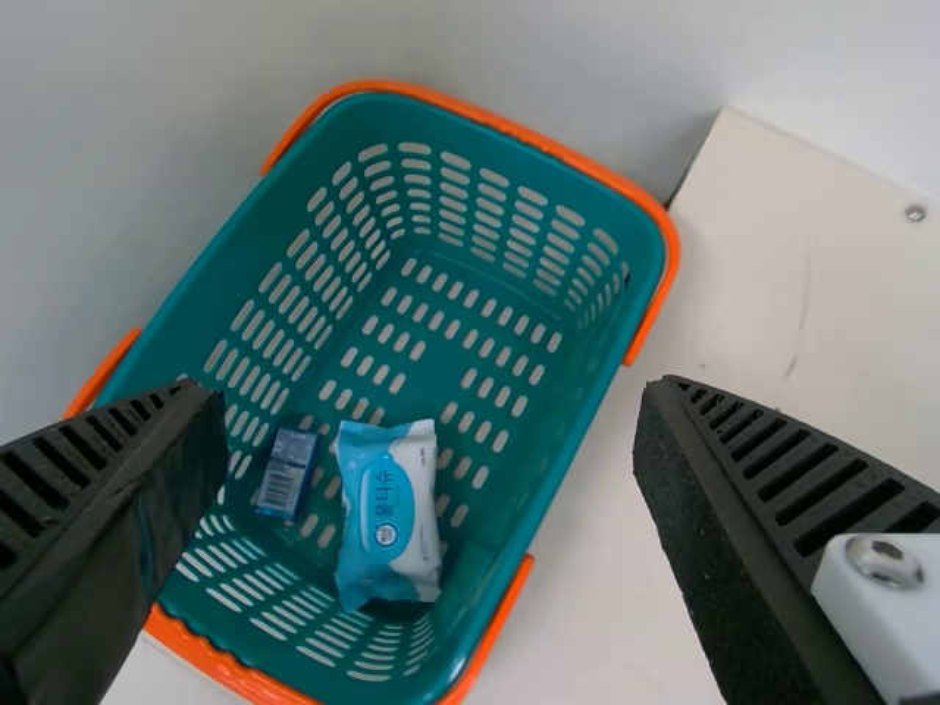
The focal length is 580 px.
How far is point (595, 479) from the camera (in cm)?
38.1
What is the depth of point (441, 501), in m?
0.507
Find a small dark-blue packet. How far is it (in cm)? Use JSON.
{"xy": [287, 475], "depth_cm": 49.0}
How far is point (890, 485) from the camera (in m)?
0.077
